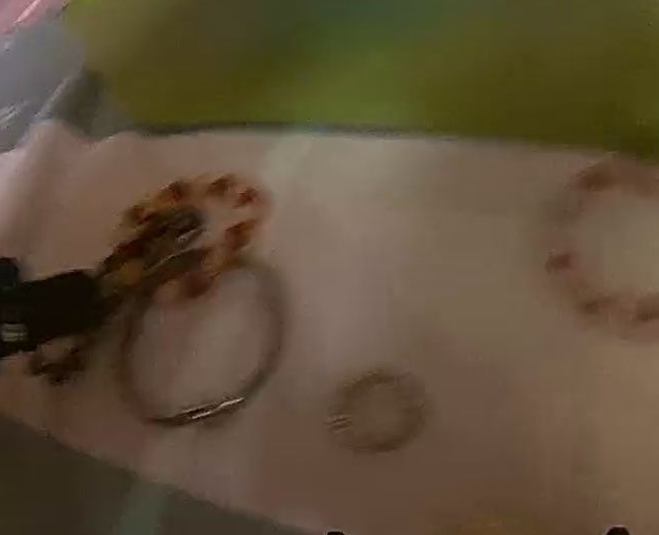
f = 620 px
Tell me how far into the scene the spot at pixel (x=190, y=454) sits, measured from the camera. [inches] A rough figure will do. 7 inches
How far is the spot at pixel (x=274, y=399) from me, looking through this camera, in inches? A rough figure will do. 7 inches
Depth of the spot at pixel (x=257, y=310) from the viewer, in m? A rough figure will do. 0.19 metres
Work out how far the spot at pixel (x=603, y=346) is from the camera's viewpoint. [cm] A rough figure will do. 14 centimetres
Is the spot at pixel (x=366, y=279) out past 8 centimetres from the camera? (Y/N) Y
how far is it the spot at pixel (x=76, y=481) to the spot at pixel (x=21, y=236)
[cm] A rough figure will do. 13 centimetres
